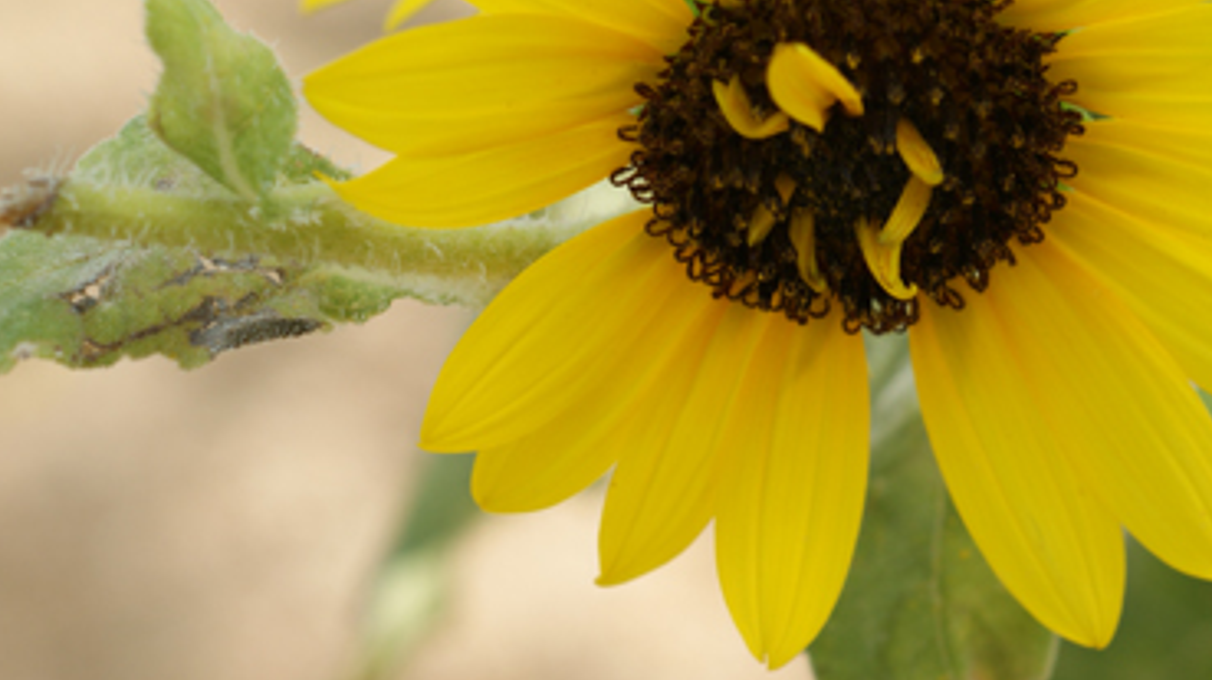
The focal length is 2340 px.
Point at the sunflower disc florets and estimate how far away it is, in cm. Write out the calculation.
Position in the image: (868, 152)
Endpoints: (615, 179), (1078, 119)
Apparent size = sqrt((1078 - 615)**2 + (179 - 119)**2) = 467 px
True size ~ 3.0 cm
Depth = focal length * true size / apparent size = 2340 * 3.0 / 467 = 15.0 cm
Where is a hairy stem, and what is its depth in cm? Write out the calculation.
Position in the image: (307, 238)
Endpoints: (31, 218), (569, 238)
Apparent size = sqrt((569 - 31)**2 + (238 - 218)**2) = 538 px
True size ~ 3.3 cm
Depth = focal length * true size / apparent size = 2340 * 3.3 / 538 = 14.4 cm
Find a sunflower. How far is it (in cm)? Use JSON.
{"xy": [888, 146], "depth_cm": 15.3}
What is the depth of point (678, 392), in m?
0.156
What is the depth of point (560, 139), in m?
0.151
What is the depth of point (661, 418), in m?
0.155
